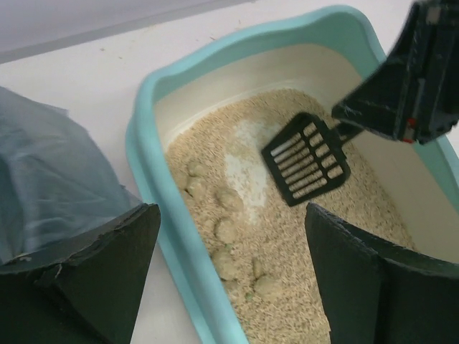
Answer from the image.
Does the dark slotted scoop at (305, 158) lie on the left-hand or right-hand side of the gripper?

right

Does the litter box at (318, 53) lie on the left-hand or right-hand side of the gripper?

right

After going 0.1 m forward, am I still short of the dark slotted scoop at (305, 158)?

yes

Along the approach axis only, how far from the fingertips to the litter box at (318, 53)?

11.4 in

